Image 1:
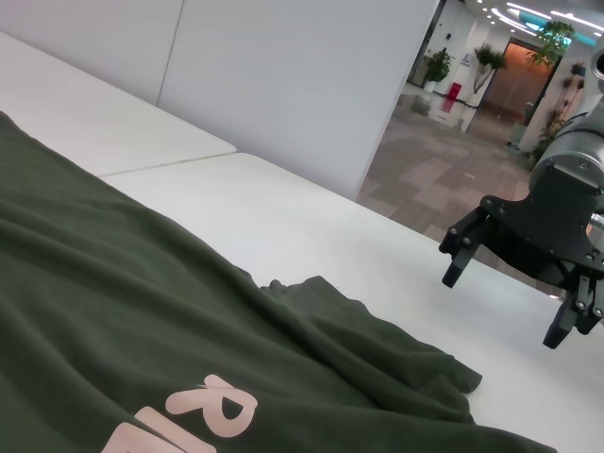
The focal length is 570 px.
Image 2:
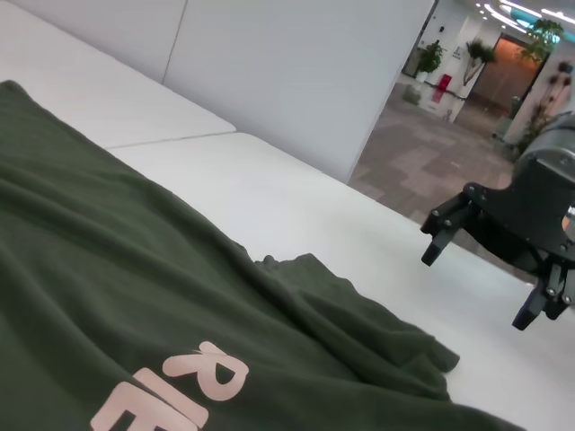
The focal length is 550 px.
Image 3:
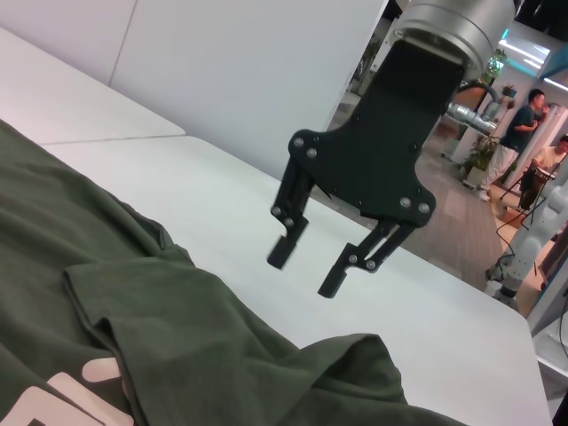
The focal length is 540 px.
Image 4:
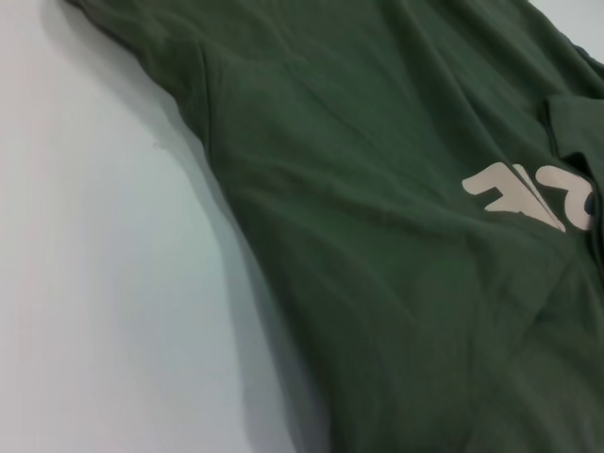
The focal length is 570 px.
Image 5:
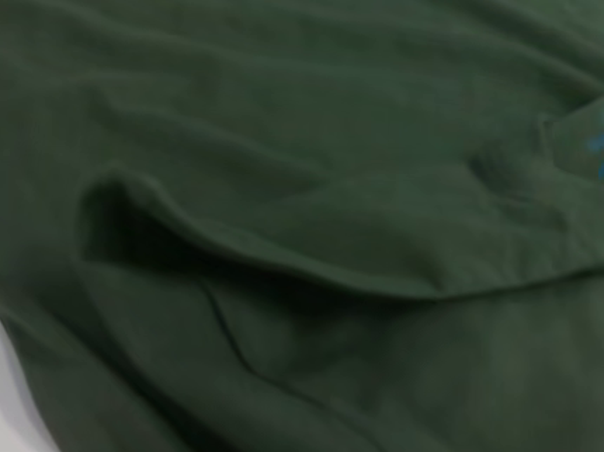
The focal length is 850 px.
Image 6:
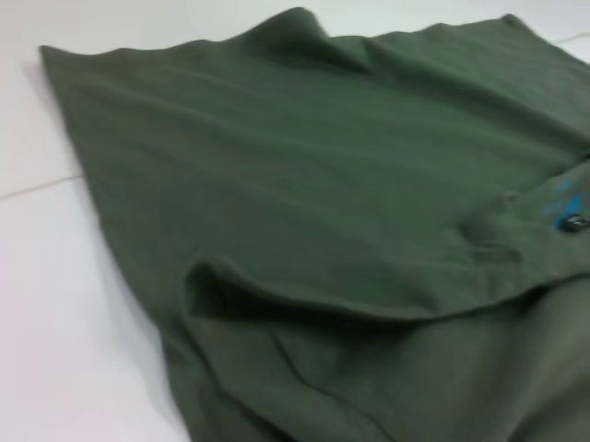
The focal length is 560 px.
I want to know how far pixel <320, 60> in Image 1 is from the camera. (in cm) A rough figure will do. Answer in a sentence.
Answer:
It's 90 cm away.
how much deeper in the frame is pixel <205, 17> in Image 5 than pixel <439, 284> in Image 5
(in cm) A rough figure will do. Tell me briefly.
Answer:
Something like 12 cm.
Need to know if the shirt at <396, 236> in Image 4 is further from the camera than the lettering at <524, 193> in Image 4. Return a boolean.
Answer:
False
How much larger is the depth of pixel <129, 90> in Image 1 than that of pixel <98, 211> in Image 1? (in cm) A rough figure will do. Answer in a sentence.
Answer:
My estimate is 49 cm.
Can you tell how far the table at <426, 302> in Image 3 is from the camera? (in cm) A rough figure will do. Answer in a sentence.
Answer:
It's about 65 cm away.
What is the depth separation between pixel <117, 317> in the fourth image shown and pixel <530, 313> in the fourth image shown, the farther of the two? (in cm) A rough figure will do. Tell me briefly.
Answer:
By about 8 cm.
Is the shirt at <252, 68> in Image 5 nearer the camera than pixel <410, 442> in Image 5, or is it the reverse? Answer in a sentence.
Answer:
It looks like pixel <410, 442> in Image 5 is nearer.
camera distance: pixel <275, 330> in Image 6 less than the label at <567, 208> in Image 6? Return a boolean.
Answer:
True
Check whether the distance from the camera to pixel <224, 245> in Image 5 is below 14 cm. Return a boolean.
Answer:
False
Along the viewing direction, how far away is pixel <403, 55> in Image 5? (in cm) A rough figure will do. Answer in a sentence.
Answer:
I'd say 43 cm.
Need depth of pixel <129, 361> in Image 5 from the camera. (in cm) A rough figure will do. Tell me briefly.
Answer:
Depth: 25 cm.
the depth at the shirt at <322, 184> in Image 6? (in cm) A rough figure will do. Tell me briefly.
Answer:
Approximately 37 cm.
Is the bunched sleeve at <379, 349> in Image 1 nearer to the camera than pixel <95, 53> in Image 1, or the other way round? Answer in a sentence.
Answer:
That would be the bunched sleeve at <379, 349> in Image 1.
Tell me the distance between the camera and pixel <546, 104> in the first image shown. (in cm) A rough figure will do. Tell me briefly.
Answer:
Somewhere near 612 cm.
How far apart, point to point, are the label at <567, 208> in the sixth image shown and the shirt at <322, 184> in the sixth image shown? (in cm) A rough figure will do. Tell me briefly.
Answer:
16 cm or so.
